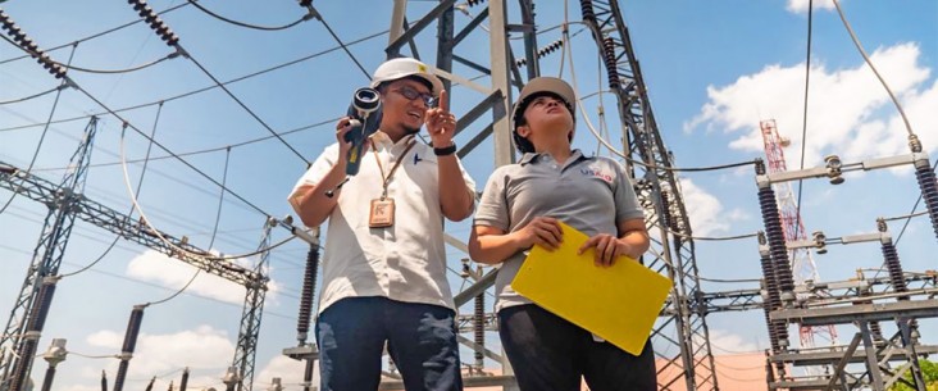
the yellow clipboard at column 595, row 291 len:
0.4 meters.
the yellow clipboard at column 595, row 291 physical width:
0.2 meters.
